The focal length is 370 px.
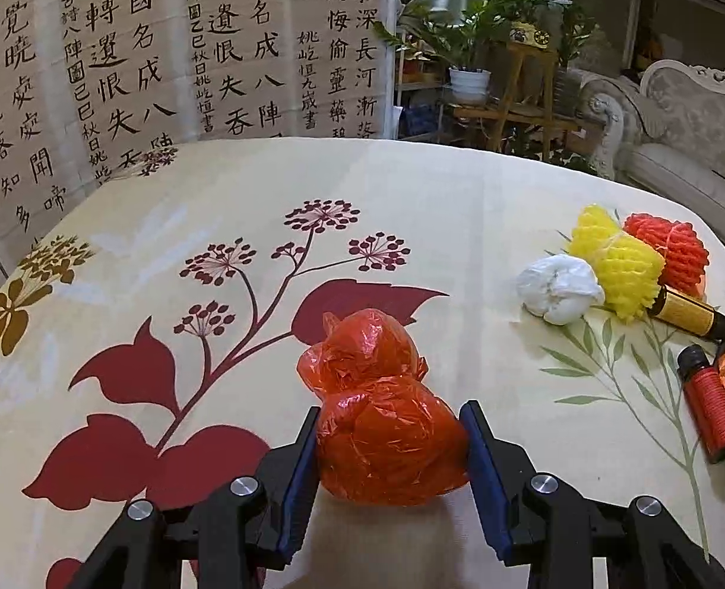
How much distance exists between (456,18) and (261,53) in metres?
0.776

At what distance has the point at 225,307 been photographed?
20.6cm

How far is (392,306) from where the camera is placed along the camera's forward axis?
204 mm

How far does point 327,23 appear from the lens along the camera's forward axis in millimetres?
821

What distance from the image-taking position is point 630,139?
1221mm

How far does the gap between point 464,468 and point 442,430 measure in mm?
17

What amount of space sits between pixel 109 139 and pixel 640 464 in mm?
1056

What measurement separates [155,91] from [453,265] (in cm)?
88.2

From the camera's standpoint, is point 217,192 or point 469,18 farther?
point 469,18

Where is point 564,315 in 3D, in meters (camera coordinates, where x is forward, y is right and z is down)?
(0.176, 0.109, 0.010)

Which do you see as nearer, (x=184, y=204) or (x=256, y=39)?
(x=184, y=204)

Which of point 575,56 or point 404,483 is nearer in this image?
point 404,483

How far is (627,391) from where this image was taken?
15.3cm

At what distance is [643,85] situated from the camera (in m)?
1.500

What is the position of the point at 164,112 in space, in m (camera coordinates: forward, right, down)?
(0.735, -0.503, -0.464)

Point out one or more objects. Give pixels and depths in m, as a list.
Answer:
- counter (210,307): 0.208 m

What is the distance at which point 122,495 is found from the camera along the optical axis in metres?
0.120

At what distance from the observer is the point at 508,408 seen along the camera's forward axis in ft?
0.499
